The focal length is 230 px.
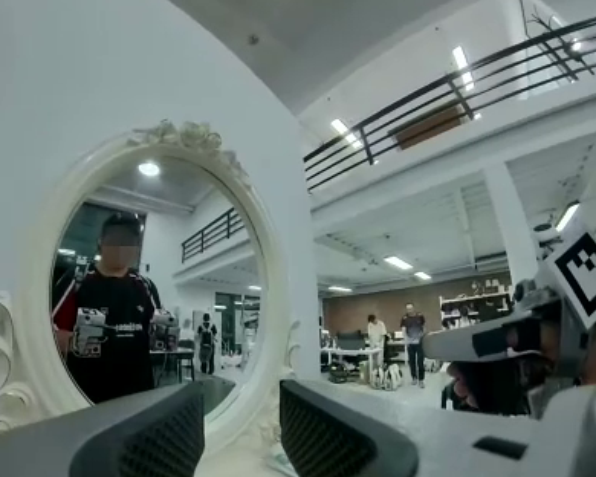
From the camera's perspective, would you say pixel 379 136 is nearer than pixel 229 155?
No

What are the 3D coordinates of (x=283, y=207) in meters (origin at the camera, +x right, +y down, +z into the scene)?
(-0.042, -0.095, 0.704)

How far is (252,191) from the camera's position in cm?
56.3

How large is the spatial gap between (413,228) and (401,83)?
106.22 inches

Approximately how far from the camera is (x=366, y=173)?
2.72m

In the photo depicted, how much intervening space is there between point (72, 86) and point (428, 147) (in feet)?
8.86

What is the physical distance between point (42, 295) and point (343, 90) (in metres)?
5.11

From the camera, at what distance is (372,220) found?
10.509 ft

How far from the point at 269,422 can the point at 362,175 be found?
2.71 metres

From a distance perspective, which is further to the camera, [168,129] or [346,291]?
[346,291]

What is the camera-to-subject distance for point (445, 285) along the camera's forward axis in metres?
5.60

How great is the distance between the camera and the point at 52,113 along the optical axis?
23.8cm

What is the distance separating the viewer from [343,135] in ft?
10.60

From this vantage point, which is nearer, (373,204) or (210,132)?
(210,132)

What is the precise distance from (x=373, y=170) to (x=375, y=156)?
36.0 cm

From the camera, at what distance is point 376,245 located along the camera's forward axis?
4.36 metres

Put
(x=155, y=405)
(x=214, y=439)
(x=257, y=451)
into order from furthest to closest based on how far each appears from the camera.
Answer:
(x=257, y=451) > (x=214, y=439) > (x=155, y=405)

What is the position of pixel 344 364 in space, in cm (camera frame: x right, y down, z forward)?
(115.5, 276.1, 478.9)

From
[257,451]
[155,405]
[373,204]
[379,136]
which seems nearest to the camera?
[155,405]

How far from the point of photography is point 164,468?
5.5 cm

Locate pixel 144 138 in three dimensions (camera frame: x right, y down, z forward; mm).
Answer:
(-282, -206, 368)

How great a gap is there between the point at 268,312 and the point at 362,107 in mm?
5119

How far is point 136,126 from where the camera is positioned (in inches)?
14.58
